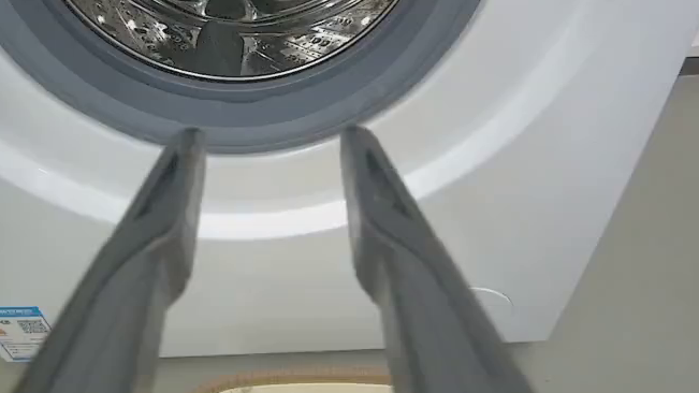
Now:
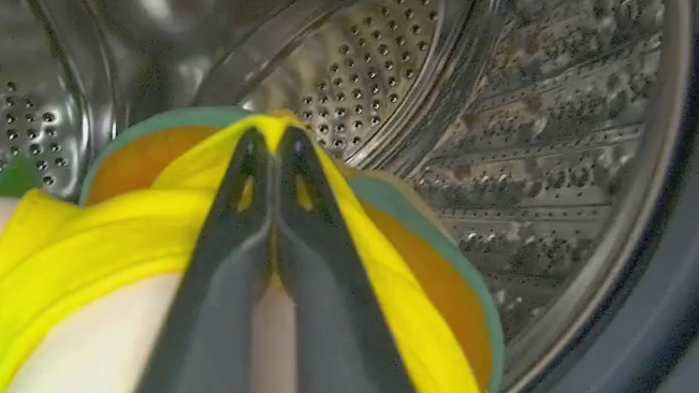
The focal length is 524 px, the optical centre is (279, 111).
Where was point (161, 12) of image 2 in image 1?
out of view
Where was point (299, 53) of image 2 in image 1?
out of view
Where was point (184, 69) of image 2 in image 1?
out of view
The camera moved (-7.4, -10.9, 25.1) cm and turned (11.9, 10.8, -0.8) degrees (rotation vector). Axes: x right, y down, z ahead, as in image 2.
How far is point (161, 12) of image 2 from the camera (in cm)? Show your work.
Same point in image 1: out of view, so can't triangulate
Estimated depth ≈ 41.7 cm
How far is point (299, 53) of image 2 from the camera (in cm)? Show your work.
Same point in image 1: out of view, so can't triangulate
Estimated depth ≈ 45.1 cm
